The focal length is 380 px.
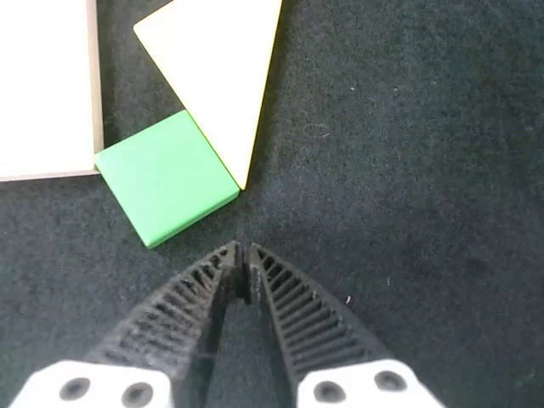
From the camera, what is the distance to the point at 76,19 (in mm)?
162

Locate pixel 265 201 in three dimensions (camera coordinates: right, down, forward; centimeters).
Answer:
(-0.1, 0.2, 16.6)

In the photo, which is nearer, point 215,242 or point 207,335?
point 207,335

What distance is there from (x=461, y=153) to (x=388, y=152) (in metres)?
0.03

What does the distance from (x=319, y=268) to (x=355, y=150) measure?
5.4 centimetres

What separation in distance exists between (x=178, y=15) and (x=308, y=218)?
0.340 feet

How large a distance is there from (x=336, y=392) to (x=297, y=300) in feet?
0.10

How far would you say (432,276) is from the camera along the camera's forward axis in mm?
167

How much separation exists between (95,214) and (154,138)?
0.04m

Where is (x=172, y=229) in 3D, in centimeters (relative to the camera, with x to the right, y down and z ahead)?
(-3.7, 1.2, 15.0)

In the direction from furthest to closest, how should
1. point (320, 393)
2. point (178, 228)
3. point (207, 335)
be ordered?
point (178, 228)
point (207, 335)
point (320, 393)

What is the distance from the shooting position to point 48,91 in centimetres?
15.8

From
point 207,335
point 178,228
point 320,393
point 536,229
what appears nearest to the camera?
point 320,393

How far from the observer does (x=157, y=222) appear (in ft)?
0.49

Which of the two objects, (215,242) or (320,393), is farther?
(215,242)

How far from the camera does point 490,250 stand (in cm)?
17.0

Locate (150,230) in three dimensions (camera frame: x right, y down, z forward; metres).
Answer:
(-0.045, 0.013, 0.149)

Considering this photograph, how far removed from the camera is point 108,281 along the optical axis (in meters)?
0.16

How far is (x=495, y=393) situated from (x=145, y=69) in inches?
8.05

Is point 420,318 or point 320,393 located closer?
point 320,393

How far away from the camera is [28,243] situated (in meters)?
0.16

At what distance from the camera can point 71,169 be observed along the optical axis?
156mm

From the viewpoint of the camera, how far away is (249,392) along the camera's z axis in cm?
15.8
